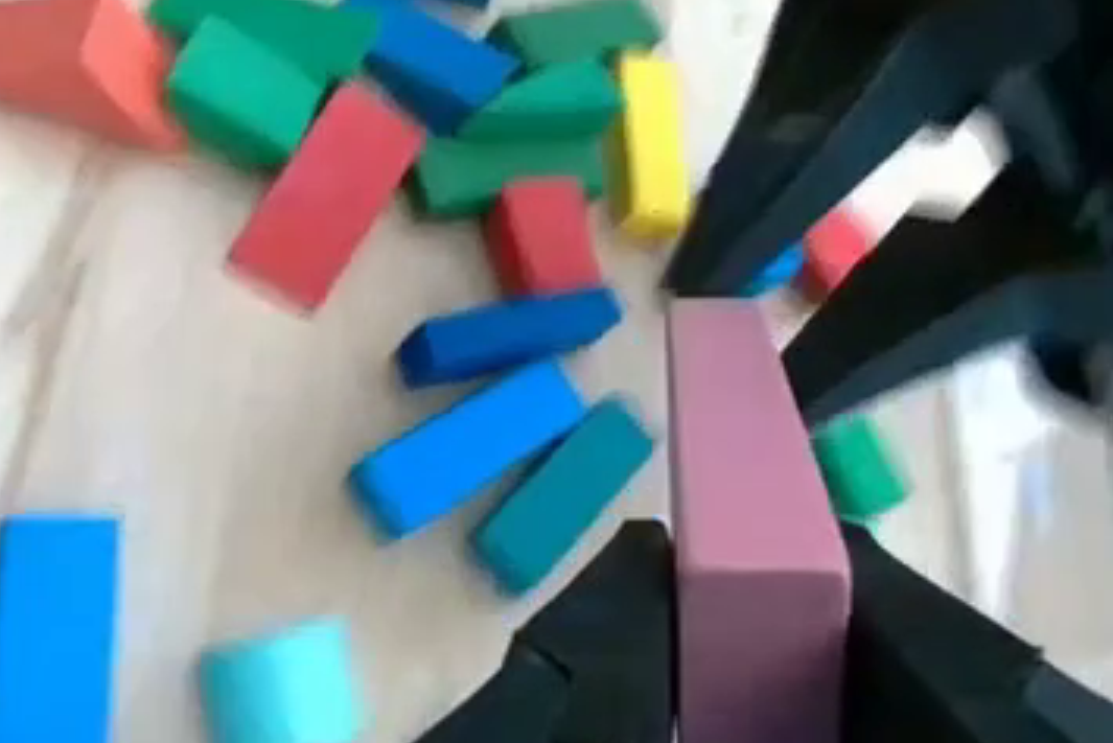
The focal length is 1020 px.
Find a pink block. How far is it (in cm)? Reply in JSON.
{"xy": [760, 559], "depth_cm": 9.1}
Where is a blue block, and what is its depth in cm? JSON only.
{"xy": [48, 637], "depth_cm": 22.3}
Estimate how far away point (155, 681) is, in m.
0.244
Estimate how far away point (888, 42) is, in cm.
16.7
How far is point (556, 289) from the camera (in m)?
0.334
